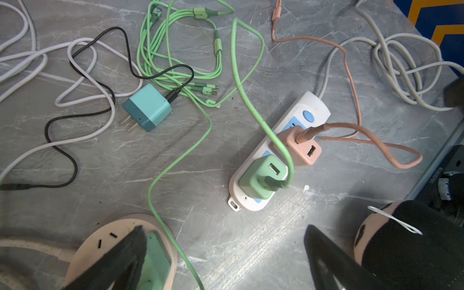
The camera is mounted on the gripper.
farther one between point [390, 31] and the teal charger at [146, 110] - point [390, 31]
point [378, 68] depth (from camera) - 32.9 centimetres
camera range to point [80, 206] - 19.3 centimetres
